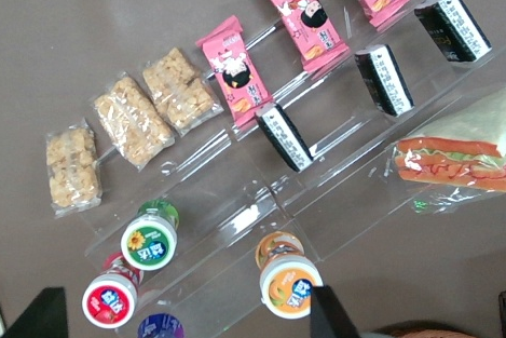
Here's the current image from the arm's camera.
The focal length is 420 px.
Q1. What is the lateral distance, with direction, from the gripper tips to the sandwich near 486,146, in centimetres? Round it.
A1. 23 to the right

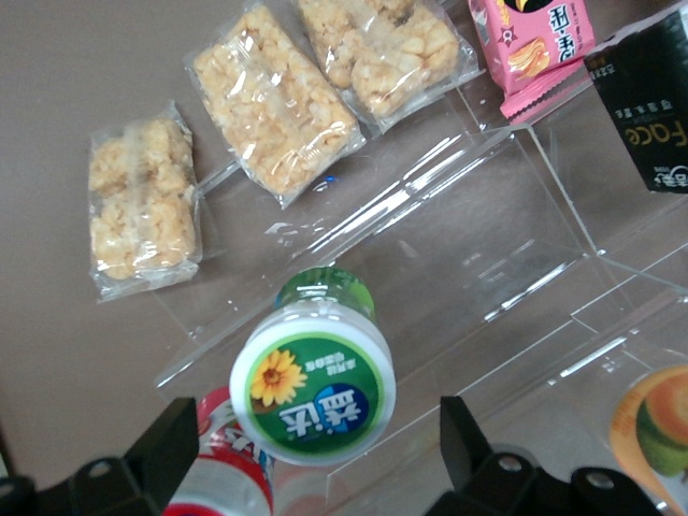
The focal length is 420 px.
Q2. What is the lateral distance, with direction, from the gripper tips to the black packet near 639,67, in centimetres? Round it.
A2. 12 to the right

